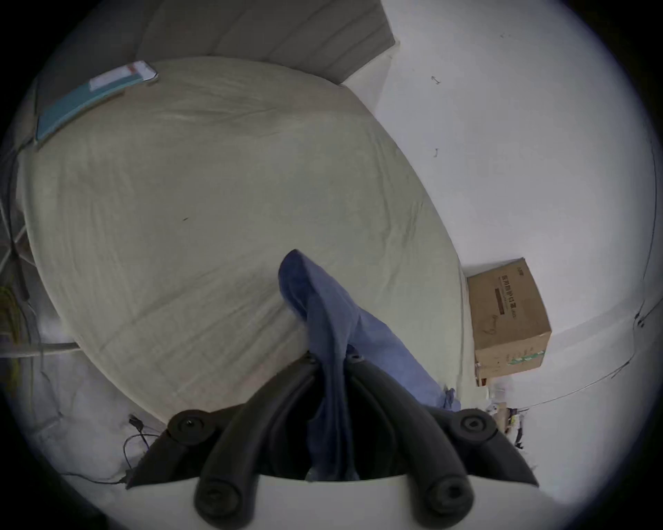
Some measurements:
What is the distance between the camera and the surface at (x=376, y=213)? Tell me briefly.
About 35.5 centimeters from the camera.

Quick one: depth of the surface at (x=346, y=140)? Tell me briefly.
Around 38.3 centimeters.

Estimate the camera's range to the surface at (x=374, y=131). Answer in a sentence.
I'd estimate 61.7 centimeters.

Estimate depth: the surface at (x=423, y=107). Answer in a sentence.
I'd say 69.0 centimeters.

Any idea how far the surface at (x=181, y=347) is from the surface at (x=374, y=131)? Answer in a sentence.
That's roughly 80.5 centimeters.

